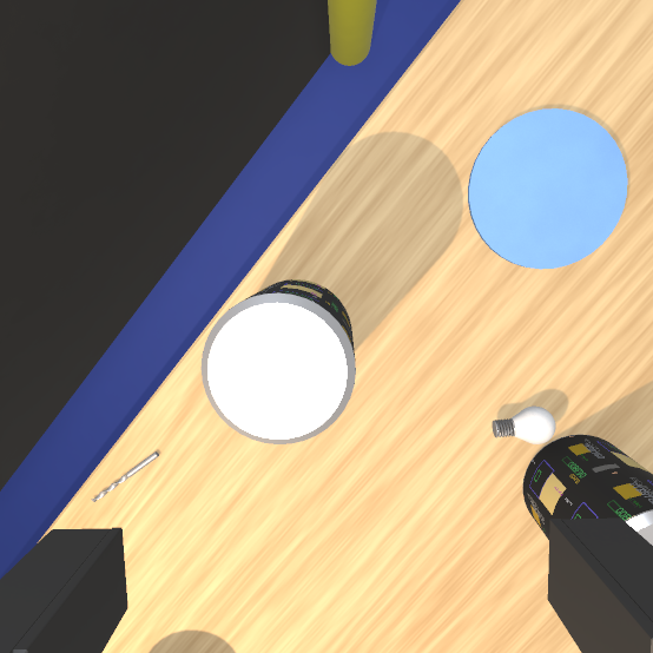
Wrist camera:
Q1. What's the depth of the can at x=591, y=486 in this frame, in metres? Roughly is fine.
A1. That's 0.30m.

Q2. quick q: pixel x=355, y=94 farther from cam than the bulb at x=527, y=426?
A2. Yes

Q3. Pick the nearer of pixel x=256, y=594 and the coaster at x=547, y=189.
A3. It's the coaster at x=547, y=189.

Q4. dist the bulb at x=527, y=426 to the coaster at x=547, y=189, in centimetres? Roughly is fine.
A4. Straight line: 15cm.

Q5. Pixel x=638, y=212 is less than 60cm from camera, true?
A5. Yes

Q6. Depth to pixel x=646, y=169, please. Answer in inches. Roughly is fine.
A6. 13in from the camera.

